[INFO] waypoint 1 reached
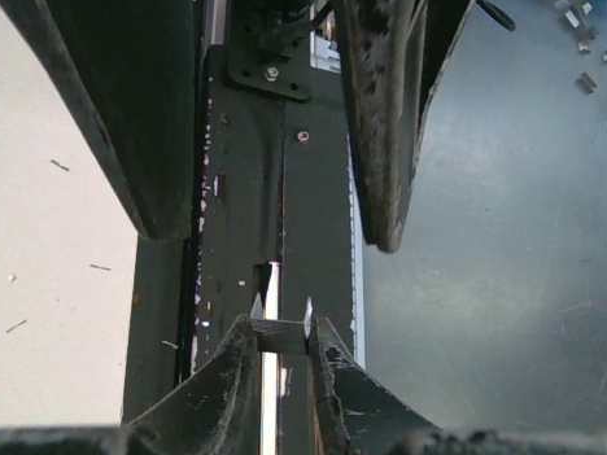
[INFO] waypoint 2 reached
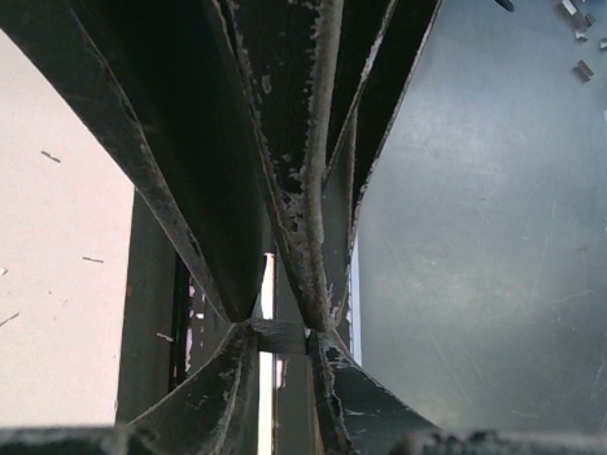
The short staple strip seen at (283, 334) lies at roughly 12.8 cm from the camera.
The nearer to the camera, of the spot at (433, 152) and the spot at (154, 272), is the spot at (154, 272).
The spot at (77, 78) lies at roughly 8.6 cm from the camera.
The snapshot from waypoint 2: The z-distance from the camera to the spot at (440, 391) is 42.4 cm.
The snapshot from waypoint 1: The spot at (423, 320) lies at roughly 44.1 cm from the camera.
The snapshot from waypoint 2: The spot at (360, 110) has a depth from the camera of 11.4 cm.
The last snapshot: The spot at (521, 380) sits 46.4 cm from the camera.
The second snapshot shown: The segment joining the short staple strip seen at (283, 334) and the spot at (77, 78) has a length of 7.0 cm.
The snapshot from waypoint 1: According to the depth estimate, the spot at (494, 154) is 54.1 cm from the camera.
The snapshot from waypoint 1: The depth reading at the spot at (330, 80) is 47.0 cm.
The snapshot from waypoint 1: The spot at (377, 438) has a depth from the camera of 7.0 cm.
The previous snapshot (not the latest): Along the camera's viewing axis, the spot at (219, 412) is 8.1 cm out.
